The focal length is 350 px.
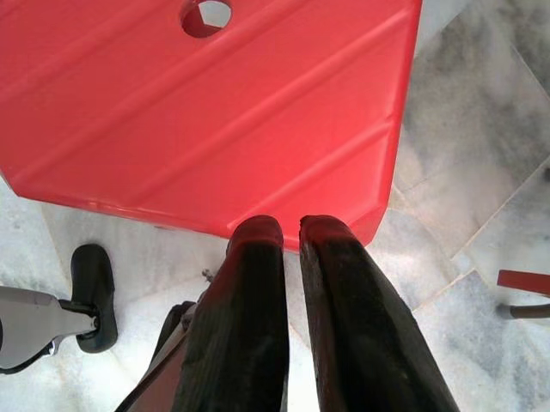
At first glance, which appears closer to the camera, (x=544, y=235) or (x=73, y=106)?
(x=73, y=106)

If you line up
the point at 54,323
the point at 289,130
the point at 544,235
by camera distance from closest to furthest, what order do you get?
the point at 289,130
the point at 54,323
the point at 544,235

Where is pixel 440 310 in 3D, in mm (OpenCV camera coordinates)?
(311, 201, 642)

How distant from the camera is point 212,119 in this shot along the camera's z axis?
20.9 centimetres

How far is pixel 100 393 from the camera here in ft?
2.088

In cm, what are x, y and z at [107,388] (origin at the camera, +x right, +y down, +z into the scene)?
(-30.6, 34.3, 63.6)

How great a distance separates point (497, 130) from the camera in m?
0.653

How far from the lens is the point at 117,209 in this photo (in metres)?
0.207

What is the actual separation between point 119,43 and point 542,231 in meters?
0.754

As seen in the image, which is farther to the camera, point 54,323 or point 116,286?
point 116,286

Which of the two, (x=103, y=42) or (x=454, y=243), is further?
(x=454, y=243)

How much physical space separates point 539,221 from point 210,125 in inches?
27.42

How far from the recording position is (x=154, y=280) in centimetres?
64.4

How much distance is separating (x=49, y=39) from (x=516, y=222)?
74.9 cm

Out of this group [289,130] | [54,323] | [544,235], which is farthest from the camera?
[544,235]

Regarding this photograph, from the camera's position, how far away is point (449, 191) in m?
0.649

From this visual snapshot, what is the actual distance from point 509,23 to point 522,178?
0.299 metres

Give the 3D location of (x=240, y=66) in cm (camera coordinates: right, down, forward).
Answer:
(-2.0, -8.3, 21.1)

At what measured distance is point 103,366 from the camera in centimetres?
63.9

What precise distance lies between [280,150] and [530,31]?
72.9 cm

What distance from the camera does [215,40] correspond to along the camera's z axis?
21.2 cm

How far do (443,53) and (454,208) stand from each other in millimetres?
298

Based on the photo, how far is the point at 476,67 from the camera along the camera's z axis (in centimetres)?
65.9
